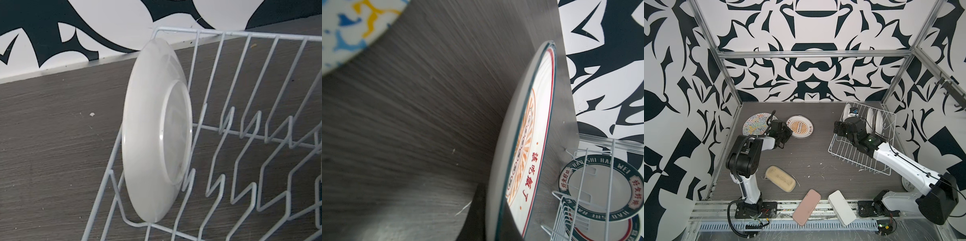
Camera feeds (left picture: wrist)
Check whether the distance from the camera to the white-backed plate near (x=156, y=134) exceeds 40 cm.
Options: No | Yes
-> No
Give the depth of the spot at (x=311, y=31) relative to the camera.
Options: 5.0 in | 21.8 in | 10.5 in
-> 21.8 in
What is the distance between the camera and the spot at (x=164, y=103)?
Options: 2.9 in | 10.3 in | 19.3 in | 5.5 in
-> 10.3 in
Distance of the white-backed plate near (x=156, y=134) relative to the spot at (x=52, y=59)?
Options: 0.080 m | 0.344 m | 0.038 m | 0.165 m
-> 0.344 m
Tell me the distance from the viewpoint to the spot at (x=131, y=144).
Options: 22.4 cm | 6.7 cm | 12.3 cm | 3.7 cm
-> 22.4 cm
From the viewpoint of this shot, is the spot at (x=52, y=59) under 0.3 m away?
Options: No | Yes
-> No
